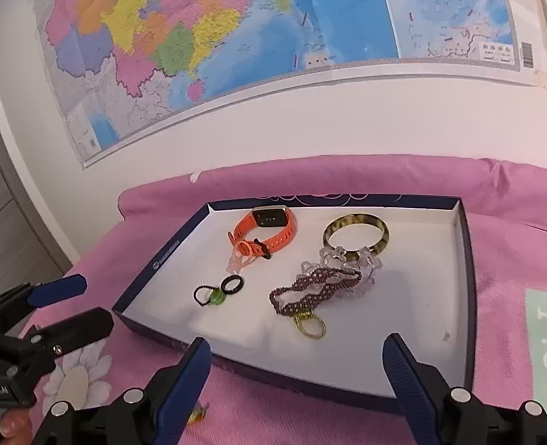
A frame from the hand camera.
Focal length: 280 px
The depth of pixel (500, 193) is 0.228 metres.
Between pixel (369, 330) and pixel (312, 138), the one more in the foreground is pixel (369, 330).
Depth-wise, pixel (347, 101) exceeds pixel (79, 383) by 0.093 metres.
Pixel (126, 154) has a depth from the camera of 0.534 metres.
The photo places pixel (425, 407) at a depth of 0.058 metres.
